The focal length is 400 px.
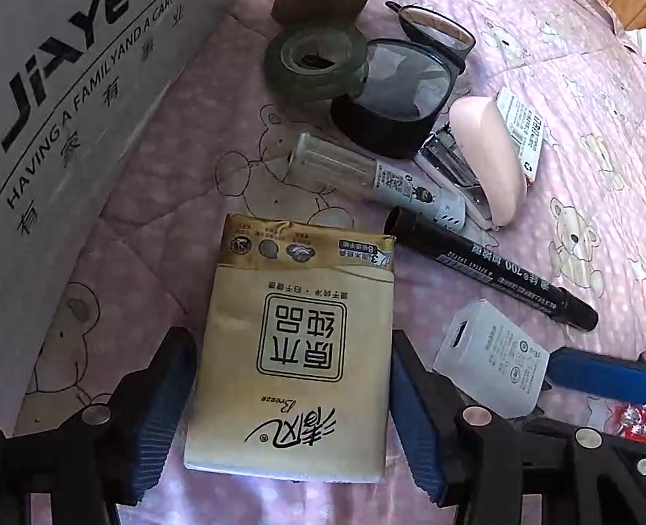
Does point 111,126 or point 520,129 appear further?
point 520,129

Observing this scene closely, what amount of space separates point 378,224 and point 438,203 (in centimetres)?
3.1

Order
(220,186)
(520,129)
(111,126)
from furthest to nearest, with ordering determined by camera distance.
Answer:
(520,129)
(220,186)
(111,126)

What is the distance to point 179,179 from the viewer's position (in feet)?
0.46

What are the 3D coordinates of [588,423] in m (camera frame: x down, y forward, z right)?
(0.088, 0.169, 0.144)

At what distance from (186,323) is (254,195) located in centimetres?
5.5

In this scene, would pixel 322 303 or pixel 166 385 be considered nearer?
pixel 166 385

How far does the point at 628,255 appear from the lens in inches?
9.51

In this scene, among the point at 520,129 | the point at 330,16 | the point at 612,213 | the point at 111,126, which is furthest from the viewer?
the point at 612,213

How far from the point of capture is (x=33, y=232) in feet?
0.25

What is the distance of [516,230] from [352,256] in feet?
0.40

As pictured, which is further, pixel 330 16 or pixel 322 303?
pixel 330 16

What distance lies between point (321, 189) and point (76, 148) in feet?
0.32

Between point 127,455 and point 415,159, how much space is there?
0.17 m

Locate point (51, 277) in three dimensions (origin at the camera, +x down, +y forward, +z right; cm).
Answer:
(0.6, 9.6, -7.7)

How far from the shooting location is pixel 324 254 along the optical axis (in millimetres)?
119

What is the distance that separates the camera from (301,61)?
17.1 centimetres

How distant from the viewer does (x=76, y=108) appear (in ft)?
0.25

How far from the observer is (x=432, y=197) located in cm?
17.1

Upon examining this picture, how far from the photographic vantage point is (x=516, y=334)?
0.13 meters

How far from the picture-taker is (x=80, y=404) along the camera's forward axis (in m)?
0.10

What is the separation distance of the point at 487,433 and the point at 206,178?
0.12 meters

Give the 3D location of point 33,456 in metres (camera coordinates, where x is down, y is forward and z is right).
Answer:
(0.042, 0.059, -0.058)
